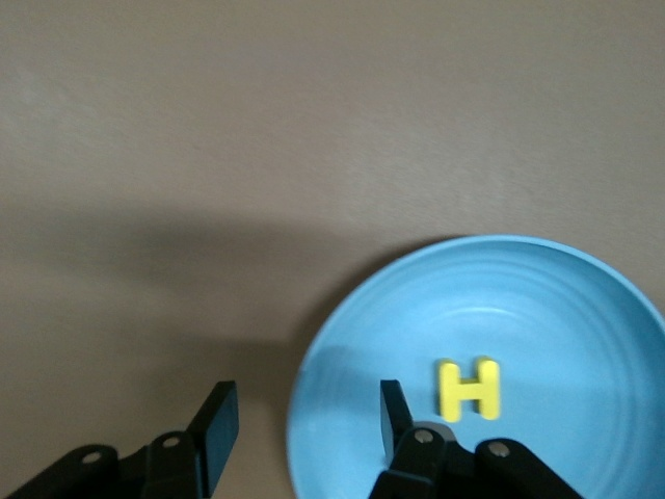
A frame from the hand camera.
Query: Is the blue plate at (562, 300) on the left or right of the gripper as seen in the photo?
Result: right
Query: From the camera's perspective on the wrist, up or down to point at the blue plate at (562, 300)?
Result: up
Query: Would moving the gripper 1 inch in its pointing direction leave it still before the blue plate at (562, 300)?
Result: Yep
